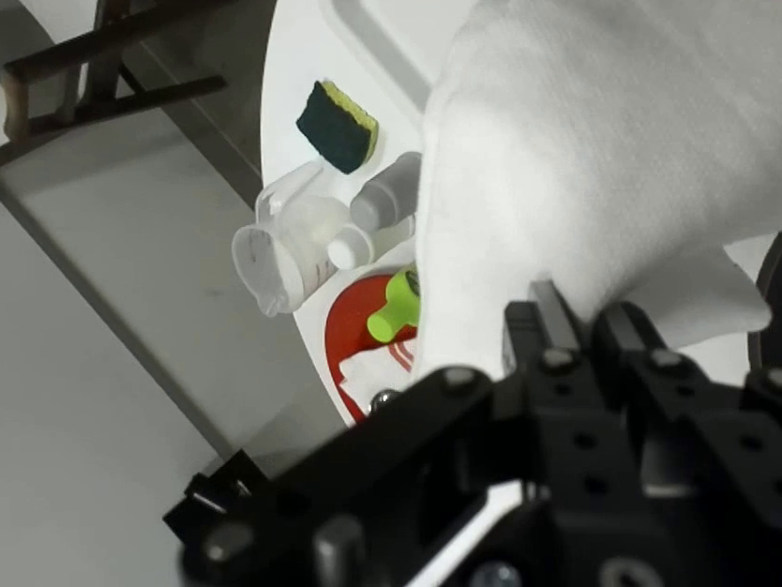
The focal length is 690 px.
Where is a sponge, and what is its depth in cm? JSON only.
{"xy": [338, 126], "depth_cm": 55.4}
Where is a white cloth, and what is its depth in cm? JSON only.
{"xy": [713, 88], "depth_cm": 16.3}
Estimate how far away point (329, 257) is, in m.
0.570
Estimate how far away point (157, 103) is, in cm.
161.9
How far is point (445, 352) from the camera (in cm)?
19.4
